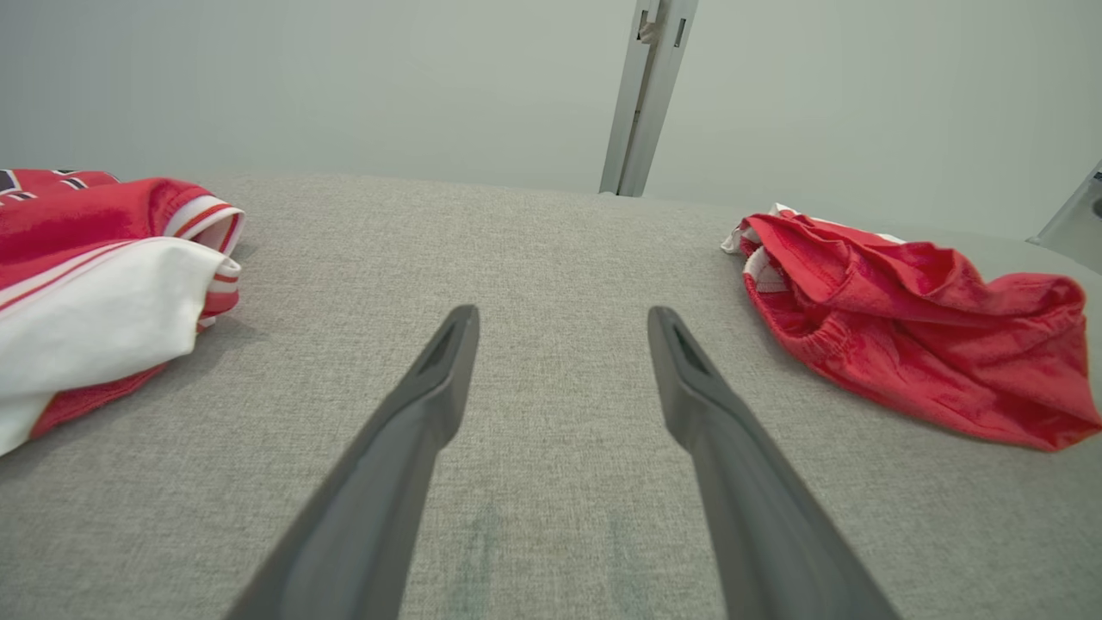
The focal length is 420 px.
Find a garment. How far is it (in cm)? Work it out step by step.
Pixel: (958, 347)
Edges: (894, 408), (935, 246)
Size in pixels = √((935 - 894)² + (408 - 246)²) = 167 px
Real size ≈ 8.3 cm
Depth = focal length × real size / size in pixels = 420 × 8.3 / 167 = 20.9 cm
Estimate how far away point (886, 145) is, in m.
0.69
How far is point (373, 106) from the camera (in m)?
0.58
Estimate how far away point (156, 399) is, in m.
0.17
